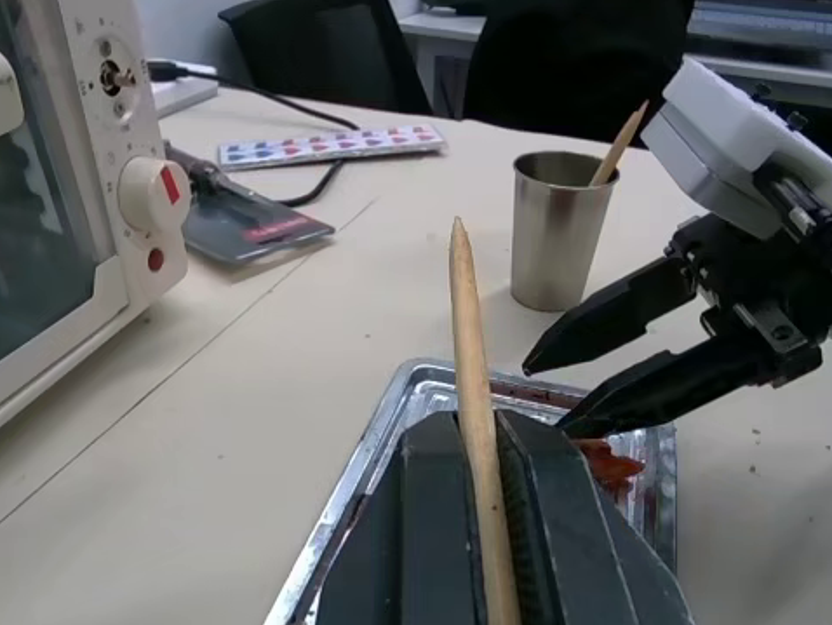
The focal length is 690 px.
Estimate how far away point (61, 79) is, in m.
0.301
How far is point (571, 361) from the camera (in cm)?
30.0
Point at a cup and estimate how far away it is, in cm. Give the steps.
Pixel: (559, 211)
Edge pixels: (514, 230), (599, 232)
Size in pixels = sqrt((599 - 514)^2 + (232 - 230)^2) = 85 px
True size: about 5.4 cm
Depth = focal length * true size / size in pixels = 690 * 5.4 / 85 = 43.8 cm
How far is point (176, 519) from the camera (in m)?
0.318
